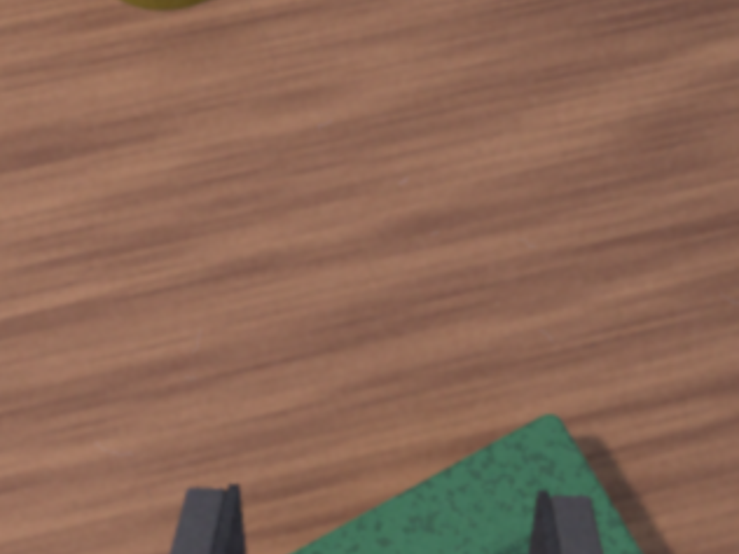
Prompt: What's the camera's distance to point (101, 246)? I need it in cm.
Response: 25.7 cm.

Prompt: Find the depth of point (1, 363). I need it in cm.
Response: 24.6 cm.

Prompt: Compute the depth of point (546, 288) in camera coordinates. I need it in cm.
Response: 25.3 cm.

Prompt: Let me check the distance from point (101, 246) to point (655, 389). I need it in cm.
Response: 15.2 cm.

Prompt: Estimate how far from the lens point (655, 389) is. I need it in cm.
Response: 24.4 cm.

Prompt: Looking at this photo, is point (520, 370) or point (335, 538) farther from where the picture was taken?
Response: Point (520, 370).

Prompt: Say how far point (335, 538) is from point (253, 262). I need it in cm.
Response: 8.5 cm.

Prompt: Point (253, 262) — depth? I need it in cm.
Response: 25.5 cm.

